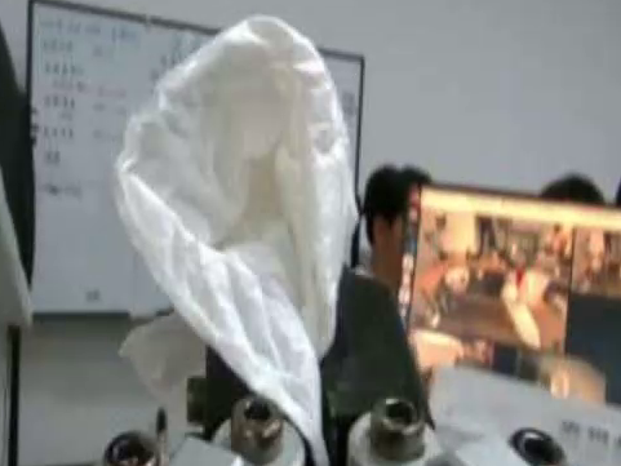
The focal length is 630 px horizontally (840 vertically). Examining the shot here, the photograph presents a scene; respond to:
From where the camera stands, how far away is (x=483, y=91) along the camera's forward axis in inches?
149.30

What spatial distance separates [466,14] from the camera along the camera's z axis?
12.211 feet

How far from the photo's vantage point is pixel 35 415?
2.764 meters

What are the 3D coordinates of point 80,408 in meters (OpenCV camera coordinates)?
(-1.102, 0.635, 2.881)

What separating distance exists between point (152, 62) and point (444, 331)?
6.359 feet

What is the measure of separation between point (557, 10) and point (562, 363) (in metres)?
3.107

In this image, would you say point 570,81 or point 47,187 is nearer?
point 47,187

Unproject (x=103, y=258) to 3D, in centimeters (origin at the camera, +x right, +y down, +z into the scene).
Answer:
(-93.2, 9.1, 274.2)

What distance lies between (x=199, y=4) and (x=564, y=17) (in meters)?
2.274

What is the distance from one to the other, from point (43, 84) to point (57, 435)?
1222 millimetres

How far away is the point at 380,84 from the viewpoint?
3503mm

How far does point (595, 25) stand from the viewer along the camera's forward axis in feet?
13.528

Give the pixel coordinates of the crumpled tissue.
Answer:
[249, 226]

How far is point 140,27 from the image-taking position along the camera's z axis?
111.00 inches

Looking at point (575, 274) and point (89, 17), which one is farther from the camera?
point (89, 17)

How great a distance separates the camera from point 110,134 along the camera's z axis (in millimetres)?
2713

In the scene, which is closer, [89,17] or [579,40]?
[89,17]

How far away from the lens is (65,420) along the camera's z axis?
284.4cm
